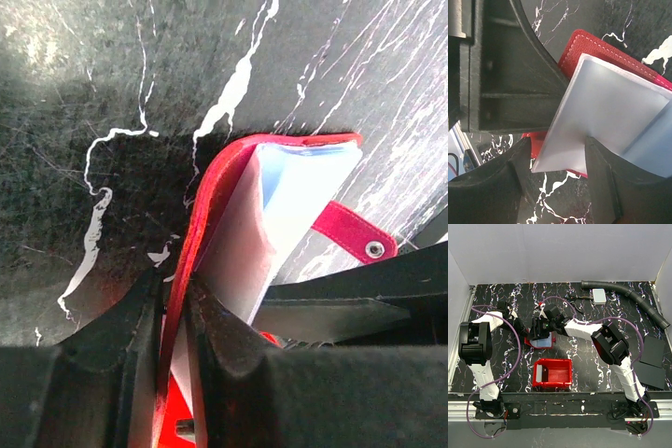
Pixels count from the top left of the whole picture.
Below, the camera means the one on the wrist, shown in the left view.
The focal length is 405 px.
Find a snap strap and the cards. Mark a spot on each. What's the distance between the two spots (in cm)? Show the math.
Snap strap: pixel (350, 233), depth ≈ 19.7 cm
Cards: pixel (299, 182), depth ≈ 15.5 cm
Difference in the image plane ≈ 4.3 cm
Depth difference = 19.7 - 15.5 = 4.2 cm
Distance = √(difference in the image plane² + depth difference²) = √(4.3² + 4.2²) = 6.0 cm
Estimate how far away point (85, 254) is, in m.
0.135
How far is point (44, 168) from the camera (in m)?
0.101
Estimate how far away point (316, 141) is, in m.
0.174
